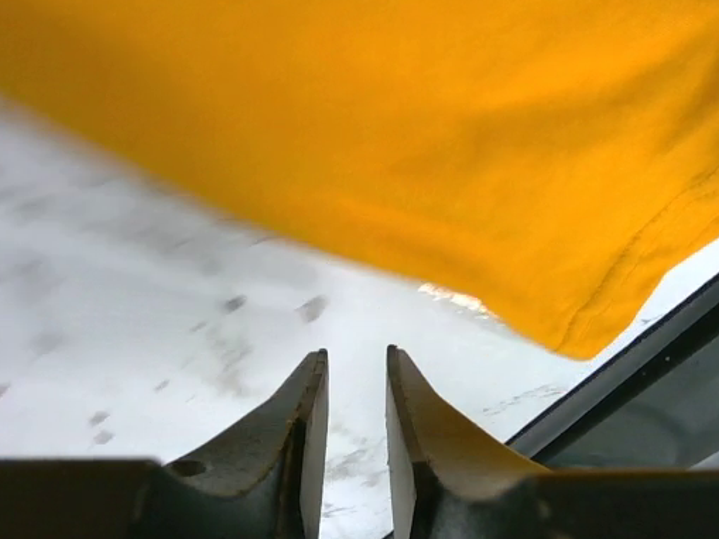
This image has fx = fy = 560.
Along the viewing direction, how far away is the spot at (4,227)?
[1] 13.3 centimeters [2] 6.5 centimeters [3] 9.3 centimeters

1

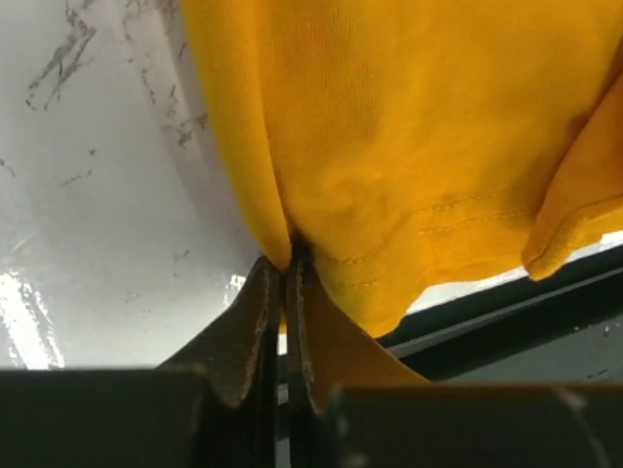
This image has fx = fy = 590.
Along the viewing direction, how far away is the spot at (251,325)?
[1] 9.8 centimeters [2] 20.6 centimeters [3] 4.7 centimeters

1

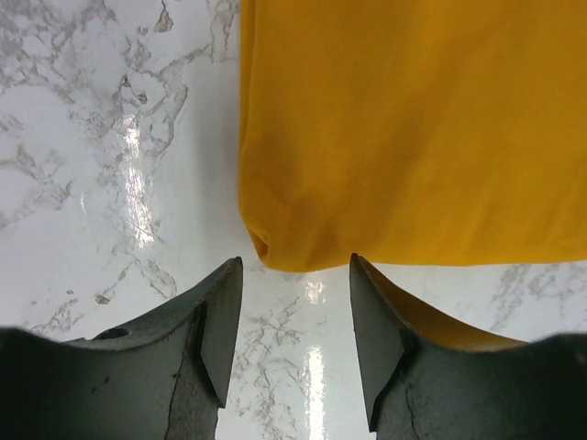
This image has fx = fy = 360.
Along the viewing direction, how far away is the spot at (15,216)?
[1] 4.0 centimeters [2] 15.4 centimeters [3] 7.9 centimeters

2

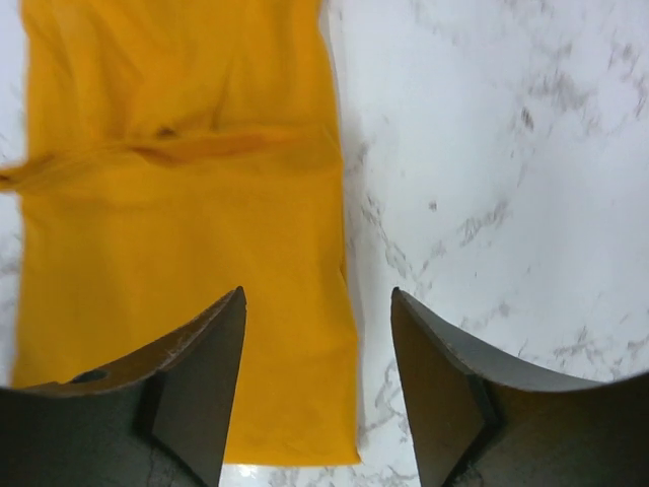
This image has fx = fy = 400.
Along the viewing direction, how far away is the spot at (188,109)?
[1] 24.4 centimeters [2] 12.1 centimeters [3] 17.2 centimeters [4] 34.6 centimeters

1

